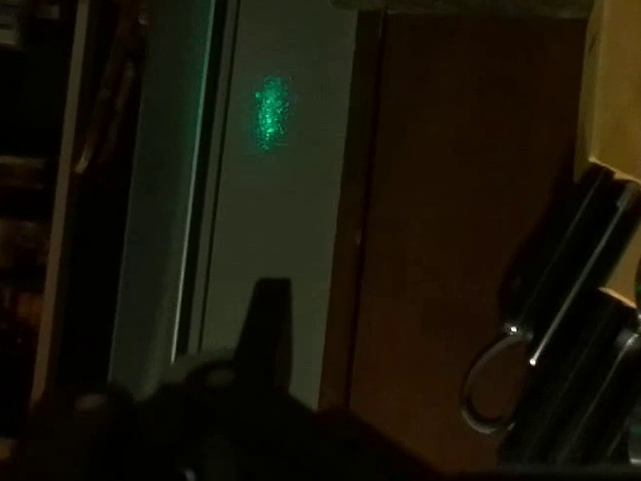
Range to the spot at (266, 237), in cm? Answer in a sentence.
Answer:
It's 56.5 centimetres away.
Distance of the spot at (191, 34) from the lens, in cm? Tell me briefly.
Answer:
Roughly 59.8 centimetres from the viewpoint.
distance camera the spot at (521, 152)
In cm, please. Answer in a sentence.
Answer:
The depth is 49.8 centimetres.
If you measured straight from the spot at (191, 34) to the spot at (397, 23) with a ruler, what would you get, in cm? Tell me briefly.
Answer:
Best guess: 17.8 centimetres.
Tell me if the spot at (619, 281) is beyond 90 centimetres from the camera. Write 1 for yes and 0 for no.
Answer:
0
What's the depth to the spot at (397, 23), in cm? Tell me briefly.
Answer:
Roughly 52.4 centimetres.
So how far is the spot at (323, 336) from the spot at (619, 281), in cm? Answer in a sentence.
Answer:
It comes to 22.1 centimetres.
